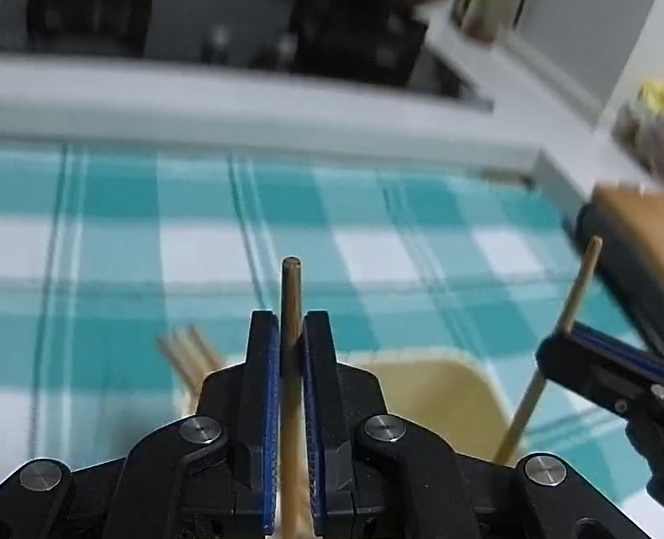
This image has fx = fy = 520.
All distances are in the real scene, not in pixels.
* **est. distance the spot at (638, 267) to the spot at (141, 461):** 614 millimeters
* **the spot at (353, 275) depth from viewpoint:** 476 millimeters
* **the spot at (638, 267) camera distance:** 541 millimeters
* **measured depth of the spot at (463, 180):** 651 millimeters
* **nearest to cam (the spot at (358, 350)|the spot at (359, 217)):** the spot at (358, 350)
